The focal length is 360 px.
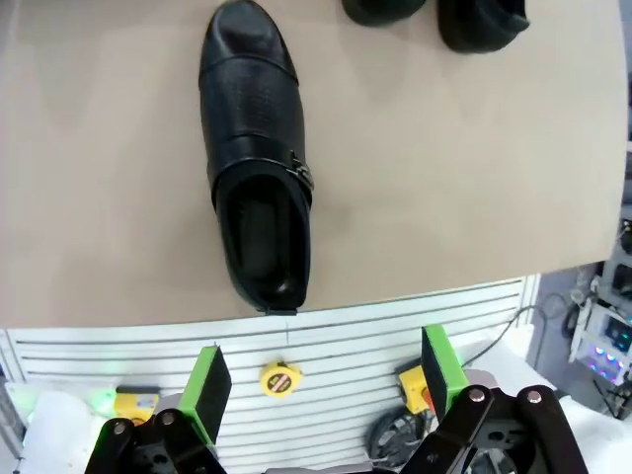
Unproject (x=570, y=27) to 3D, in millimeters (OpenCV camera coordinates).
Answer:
(383, -329, 371)

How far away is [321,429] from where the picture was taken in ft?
2.040

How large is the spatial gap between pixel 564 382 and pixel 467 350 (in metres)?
2.381

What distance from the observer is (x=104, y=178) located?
0.953 ft

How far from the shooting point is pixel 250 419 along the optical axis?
0.575m

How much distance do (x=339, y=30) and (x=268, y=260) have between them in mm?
232

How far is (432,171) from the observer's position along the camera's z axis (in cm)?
37.5

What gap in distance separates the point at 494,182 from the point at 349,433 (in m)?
0.534

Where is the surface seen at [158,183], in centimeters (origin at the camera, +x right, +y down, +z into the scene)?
(-14.7, -5.6, 30.7)

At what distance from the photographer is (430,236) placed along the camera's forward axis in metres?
0.397

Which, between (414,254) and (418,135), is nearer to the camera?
(418,135)

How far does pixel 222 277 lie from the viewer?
348 mm

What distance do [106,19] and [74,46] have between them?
4.0cm

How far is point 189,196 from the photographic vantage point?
1.043ft

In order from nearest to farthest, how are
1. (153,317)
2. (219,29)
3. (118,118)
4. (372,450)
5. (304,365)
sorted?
(219,29)
(118,118)
(153,317)
(304,365)
(372,450)

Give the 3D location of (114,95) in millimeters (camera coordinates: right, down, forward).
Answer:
(-186, -136, 272)

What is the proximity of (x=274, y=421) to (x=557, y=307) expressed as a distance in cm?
202.6

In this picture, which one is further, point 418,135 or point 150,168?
point 418,135

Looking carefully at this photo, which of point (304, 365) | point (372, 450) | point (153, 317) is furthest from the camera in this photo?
point (372, 450)

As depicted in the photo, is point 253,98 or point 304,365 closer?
point 253,98

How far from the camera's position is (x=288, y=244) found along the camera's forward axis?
0.264 metres

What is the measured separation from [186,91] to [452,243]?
33.4 centimetres

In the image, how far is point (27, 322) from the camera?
299mm
